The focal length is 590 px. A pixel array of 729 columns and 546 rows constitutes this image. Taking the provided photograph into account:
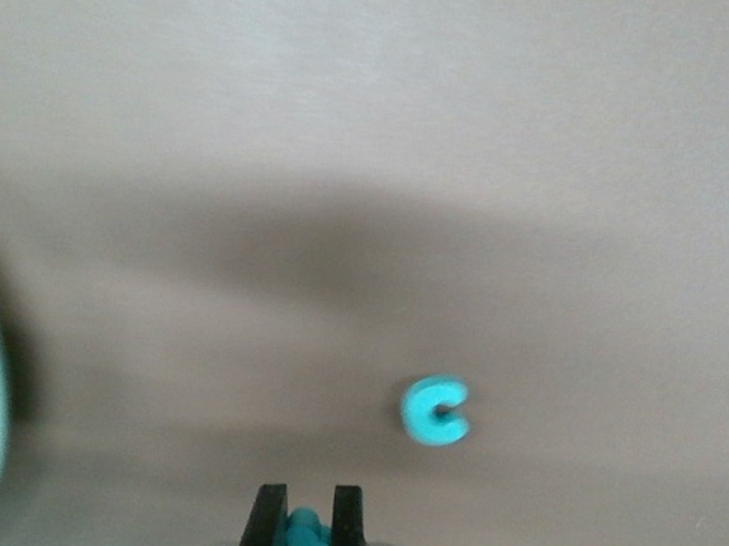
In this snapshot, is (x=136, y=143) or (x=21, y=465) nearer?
(x=136, y=143)

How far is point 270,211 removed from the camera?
0.201 m

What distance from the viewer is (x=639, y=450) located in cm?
23.2

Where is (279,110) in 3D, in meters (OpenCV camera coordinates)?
(-0.028, -0.053, 0.193)

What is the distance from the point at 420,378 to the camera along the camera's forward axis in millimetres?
219

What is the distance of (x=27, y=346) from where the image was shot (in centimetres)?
20.5

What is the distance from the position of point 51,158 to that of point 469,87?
0.460 feet

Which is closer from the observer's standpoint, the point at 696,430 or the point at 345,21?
the point at 345,21

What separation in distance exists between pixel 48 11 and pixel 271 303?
11.7cm

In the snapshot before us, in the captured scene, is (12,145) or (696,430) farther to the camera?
(696,430)

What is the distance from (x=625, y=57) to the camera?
19.7 cm

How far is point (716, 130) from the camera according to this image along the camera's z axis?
0.204m

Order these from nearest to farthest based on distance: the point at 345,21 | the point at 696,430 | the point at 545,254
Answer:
the point at 345,21, the point at 545,254, the point at 696,430

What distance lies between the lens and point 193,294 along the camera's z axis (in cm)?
20.6

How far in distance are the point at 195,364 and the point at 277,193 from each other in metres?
0.070

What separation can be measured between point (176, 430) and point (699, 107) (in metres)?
0.218

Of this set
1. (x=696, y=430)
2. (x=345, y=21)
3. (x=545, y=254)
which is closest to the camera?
(x=345, y=21)

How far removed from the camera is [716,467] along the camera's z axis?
23.6 cm

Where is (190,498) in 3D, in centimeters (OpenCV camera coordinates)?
(-6.9, 9.0, 22.5)

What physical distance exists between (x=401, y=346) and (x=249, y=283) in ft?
0.197

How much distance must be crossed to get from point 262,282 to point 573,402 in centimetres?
12.7

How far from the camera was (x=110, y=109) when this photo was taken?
19.0cm

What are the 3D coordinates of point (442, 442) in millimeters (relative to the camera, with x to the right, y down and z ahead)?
(29, 65, 219)
